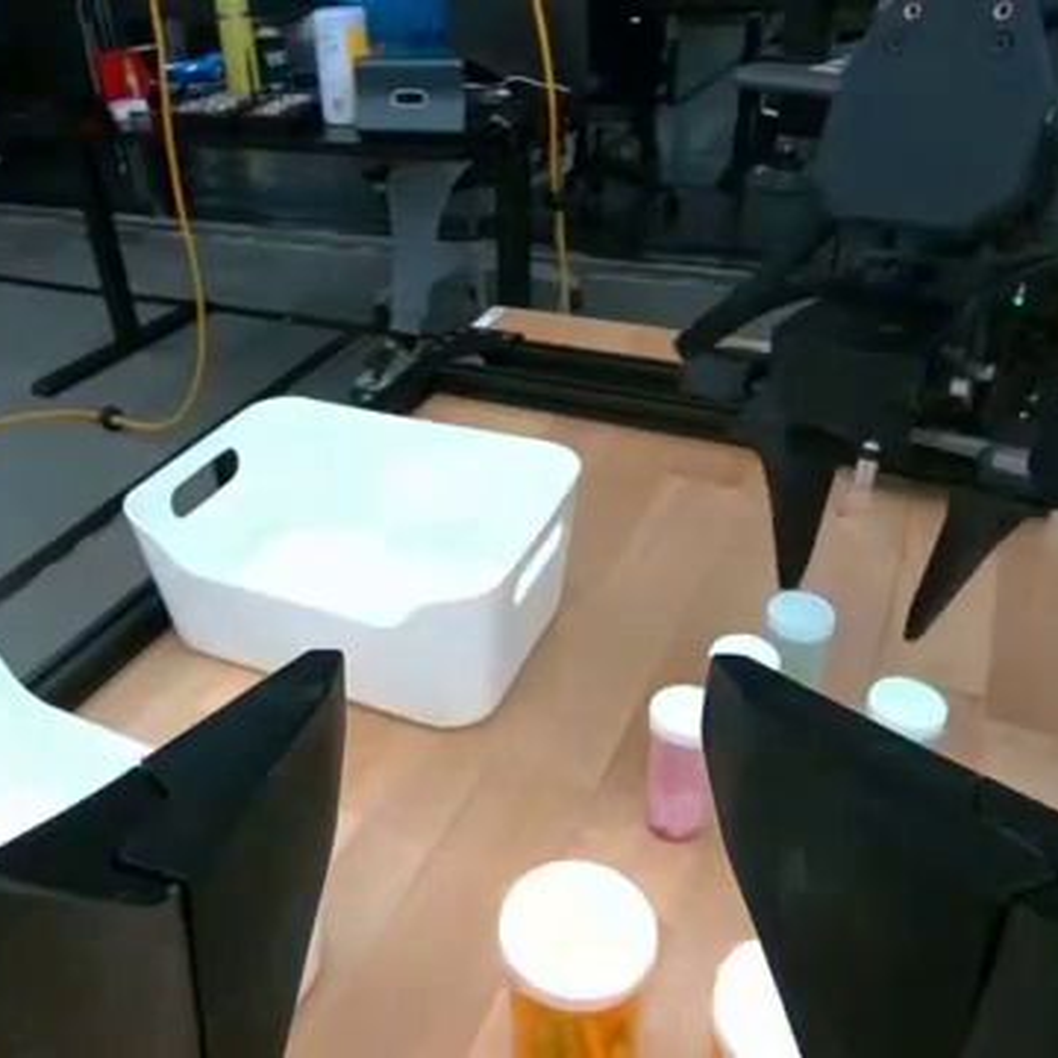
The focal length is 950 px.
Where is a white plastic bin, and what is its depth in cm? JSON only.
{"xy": [368, 545], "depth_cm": 55.3}
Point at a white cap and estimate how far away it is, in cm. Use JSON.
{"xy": [580, 936], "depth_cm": 27.5}
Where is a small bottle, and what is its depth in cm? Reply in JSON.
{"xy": [677, 762], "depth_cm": 35.3}
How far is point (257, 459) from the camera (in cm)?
53.7
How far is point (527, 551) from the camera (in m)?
0.414
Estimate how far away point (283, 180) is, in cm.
409.4
